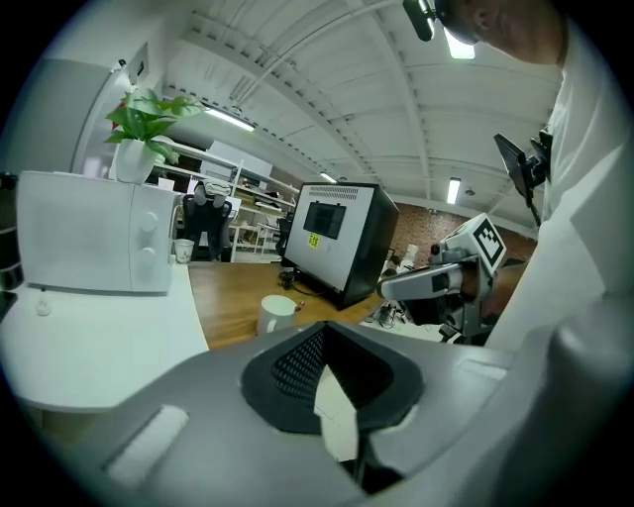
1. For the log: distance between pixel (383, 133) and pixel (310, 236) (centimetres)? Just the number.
272
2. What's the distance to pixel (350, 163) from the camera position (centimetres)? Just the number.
359
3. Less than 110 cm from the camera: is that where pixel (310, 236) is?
yes
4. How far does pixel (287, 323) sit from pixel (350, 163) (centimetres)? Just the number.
421
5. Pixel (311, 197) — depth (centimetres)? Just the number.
68
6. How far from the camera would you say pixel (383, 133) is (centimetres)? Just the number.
209
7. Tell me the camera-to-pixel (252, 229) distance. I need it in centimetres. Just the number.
321
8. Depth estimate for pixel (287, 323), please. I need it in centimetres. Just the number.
30
